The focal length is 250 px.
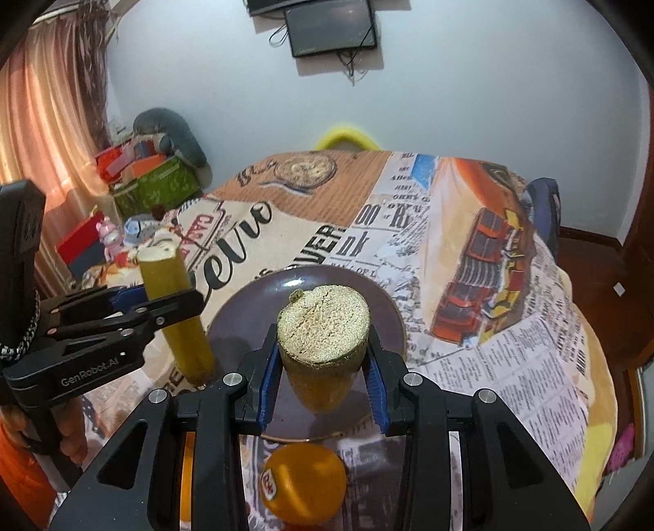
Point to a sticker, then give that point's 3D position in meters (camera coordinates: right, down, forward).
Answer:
(269, 484), at (-0.029, 0.126, 0.107)

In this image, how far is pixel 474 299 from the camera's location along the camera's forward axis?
0.240 metres

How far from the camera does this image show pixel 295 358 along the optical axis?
8.7 cm

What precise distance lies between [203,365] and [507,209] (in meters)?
0.477

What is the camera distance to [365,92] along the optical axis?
963mm

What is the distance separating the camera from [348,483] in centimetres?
14.0

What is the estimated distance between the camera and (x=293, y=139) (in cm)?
121.9

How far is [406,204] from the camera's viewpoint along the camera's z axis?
387 millimetres

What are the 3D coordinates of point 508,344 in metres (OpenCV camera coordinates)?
(0.188, 0.073, 0.192)

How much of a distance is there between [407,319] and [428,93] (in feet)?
3.786

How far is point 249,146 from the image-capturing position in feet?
4.245

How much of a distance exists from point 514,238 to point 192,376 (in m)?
0.440

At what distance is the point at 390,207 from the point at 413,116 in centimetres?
92.2

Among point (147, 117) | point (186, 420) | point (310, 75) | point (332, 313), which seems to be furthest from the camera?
point (147, 117)

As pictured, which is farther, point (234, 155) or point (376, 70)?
point (234, 155)

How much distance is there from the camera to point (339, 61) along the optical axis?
0.879 metres

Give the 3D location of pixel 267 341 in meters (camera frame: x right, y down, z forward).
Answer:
(-0.022, 0.030, 0.102)

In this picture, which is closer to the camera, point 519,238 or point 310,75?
point 519,238
